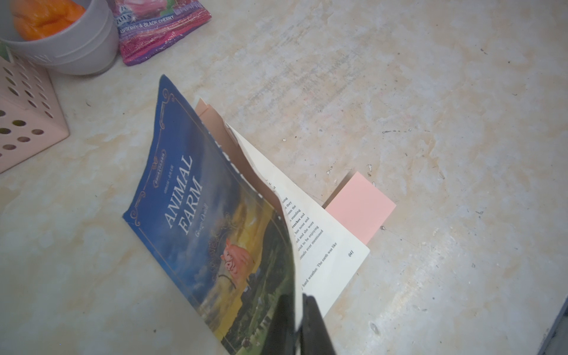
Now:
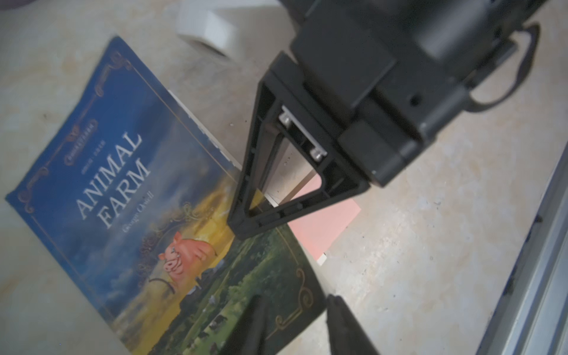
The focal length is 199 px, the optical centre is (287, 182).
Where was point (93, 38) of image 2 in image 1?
[184, 79]
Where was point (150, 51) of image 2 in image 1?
[222, 86]
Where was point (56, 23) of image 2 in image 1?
[161, 71]
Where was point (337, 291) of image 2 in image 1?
[375, 287]
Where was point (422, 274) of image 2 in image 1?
[464, 280]
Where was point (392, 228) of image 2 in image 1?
[430, 234]
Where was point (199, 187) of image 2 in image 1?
moved
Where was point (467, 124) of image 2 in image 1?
[512, 136]
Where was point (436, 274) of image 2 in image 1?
[479, 282]
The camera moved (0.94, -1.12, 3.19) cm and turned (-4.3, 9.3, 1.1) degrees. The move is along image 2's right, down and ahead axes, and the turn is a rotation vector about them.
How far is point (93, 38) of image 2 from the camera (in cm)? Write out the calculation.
Match in image 1: (184, 79)
Lens distortion: small, but non-square pixels can throw off triangulation
Depth ≈ 18.6 cm
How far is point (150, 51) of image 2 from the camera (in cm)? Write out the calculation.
Match in image 1: (222, 86)
Lens distortion: small, but non-square pixels can throw off triangulation
Depth ≈ 19.0 cm
